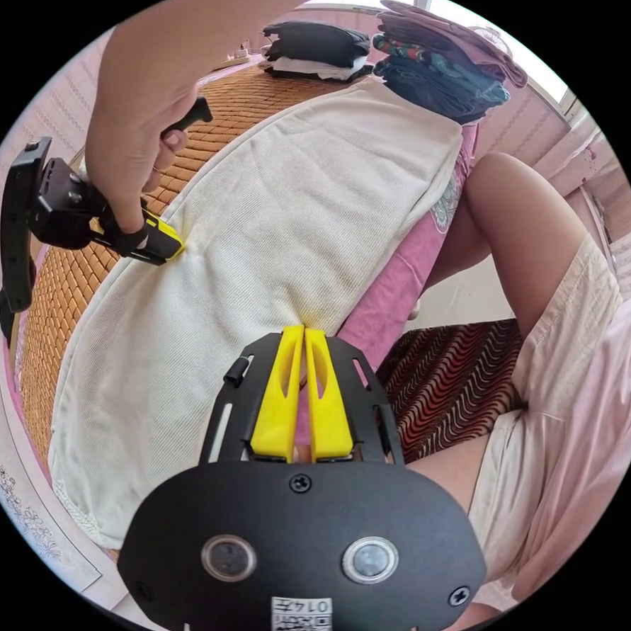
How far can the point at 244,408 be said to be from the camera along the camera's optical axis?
6.9 centimetres

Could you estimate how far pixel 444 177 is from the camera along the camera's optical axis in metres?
0.249

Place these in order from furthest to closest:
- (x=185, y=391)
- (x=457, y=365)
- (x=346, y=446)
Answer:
(x=457, y=365)
(x=185, y=391)
(x=346, y=446)

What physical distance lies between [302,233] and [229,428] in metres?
0.202

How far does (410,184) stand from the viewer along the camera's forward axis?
228 millimetres

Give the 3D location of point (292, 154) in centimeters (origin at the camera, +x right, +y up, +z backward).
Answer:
(-3.2, 24.5, -24.4)

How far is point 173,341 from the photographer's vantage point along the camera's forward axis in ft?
0.607

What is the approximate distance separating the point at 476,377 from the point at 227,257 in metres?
0.462

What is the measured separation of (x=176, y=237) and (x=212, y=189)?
0.316 ft

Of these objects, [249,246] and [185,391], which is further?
[249,246]

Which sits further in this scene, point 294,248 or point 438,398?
point 438,398

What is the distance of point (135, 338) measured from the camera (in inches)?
7.42

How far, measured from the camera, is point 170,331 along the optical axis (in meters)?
0.189

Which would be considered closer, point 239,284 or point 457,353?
point 239,284

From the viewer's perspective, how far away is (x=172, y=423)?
0.502ft

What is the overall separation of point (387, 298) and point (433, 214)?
0.590 ft

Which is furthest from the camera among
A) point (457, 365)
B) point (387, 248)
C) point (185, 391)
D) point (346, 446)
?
point (457, 365)

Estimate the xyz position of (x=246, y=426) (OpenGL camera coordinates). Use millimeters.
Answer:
(-25, -40, -62)

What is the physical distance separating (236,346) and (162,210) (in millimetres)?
311

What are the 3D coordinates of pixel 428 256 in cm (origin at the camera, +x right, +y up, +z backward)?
(17.5, 9.2, -27.3)

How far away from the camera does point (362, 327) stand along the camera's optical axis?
0.747ft

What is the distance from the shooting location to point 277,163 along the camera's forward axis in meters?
0.239

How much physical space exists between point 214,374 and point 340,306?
0.141 metres
